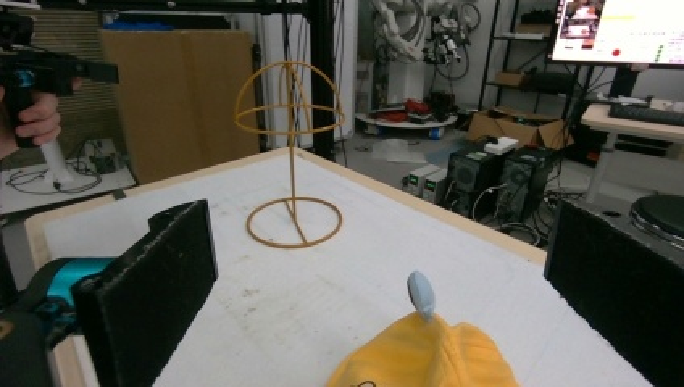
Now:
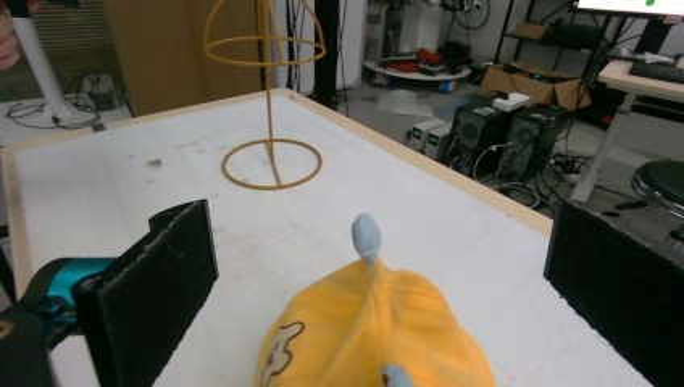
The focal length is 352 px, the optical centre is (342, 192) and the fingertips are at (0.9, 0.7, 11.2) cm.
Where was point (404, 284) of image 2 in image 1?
[465, 337]
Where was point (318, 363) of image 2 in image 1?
out of view
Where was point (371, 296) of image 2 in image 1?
[443, 351]
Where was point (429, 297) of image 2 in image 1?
[486, 348]
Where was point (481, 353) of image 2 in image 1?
out of view
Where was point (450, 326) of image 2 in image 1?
[508, 375]
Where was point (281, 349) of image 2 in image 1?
out of view
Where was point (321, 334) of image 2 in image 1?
out of view
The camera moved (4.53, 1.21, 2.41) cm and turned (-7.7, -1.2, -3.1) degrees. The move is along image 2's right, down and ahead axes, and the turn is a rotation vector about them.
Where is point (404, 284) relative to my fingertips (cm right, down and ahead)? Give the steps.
In image 1: (465, 337)
Lens distortion: small
Without the rotation = (465, 337) rotated by (7.7, 1.2, 3.1) degrees = (461, 291)
Parallax in x = 461 − 404 = 57 px
Pixels from centre = 461 − 342 = 119 px
Depth = (focal length × move right − pixels from centre × move ahead) / parallax = (352 × 4.53 − 119 × 2.41) / 57 = (1594.56 − 286.79) / 57 = 1307.77 / 57 = 22.9 cm
Right of the camera = (x − centre x) × depth / focal length = (404 − 342) × 22.9 / 352 = 4.0 cm
Down from the camera = (y − centre y) × depth / focal length = (284 − 192) × 22.9 / 352 = 6.0 cm
Offset = (right, down, depth) − fingertips = (4.0, 6.0, 22.9) − (0.9, 0.7, 11.2) = (3.1, 5.3, 11.7) cm
Is that point where the fingertips would close? no
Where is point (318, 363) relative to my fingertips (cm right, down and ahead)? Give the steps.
In image 1: out of view, so can't triangulate
Estimated depth ≈ 19.4 cm
Right of the camera = (x − centre x) × depth / focal length = (318 − 342) × 19.4 / 352 = -1.3 cm
Down from the camera = (y − centre y) × depth / focal length = (363 − 192) × 19.4 / 352 = 9.4 cm
Offset = (right, down, depth) − fingertips = (-1.3, 9.4, 19.4) − (0.9, 0.7, 11.2) = (-2.2, 8.7, 8.2) cm
Is that point where the fingertips would close? no
